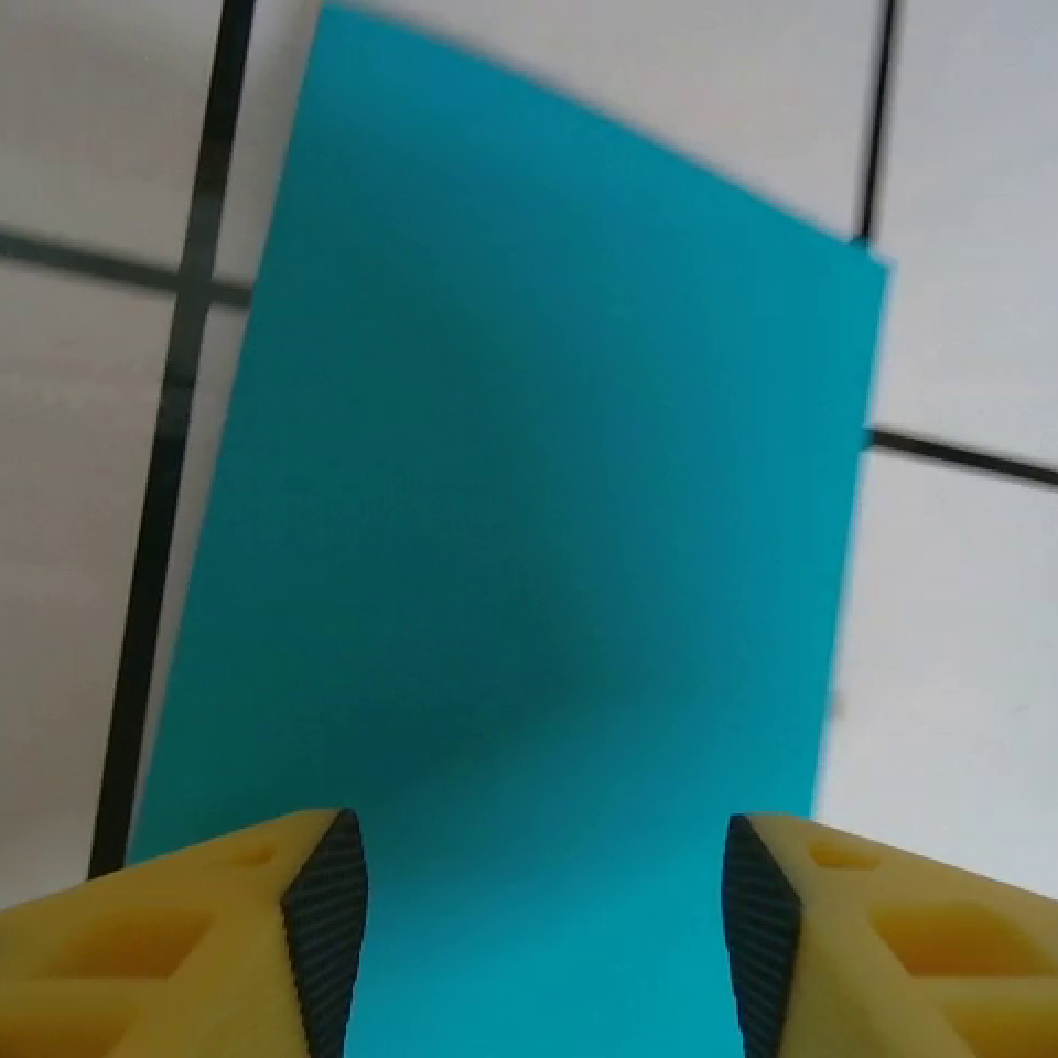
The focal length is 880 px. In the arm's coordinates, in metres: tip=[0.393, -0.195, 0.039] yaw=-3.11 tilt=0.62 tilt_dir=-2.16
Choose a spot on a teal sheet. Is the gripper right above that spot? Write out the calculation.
Teal sheet: at (536, 552)
Spot straight below the gripper: (467, 789)
Error right in the picture ≈ 0.010 m
Error up in the picture ≈ 0.033 m
Picture right, in the arm's axes = (cos(yaw), sin(yaw)) = (cos(-3.11), sin(-3.11)) = (-1.000, -0.032)
Picture up, in the arm's axes = (-sin(yaw), cos(yaw)) = (0.032, -1.000)
Move = error right × picture right + error up × picture up = 0.010 × (-1.000, -0.032) + 0.033 × (0.032, -1.000) = (-0.009, -0.033) m
Goal = tip + move = (0.393, -0.195) + (-0.009, -0.033) = (0.384, -0.228) m
Distance to move = √((-0.009)² + (-0.033)²) = 0.034 m
Lined up (within 0.02 m)? 0.034 ≥ 0.02, so no
